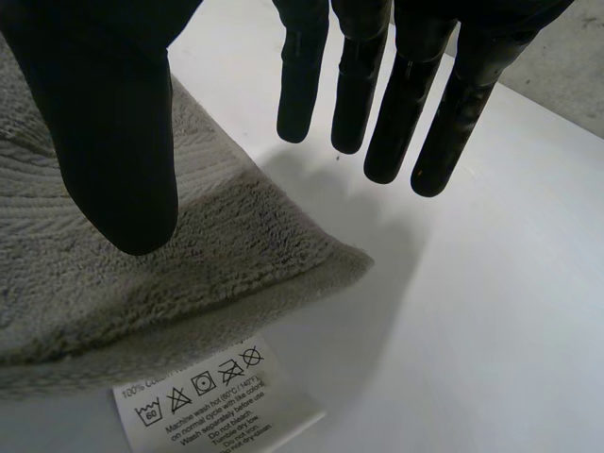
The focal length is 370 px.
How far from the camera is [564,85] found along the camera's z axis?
0.501 metres

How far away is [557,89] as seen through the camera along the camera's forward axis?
0.506 metres

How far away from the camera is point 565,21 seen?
47.2cm

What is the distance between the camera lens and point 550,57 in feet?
1.625

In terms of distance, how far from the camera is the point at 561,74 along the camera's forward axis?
1.631 ft

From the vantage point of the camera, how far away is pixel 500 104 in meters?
0.448

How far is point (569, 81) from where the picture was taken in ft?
1.629

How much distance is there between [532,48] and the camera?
50.0 centimetres

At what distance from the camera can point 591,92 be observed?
491 mm
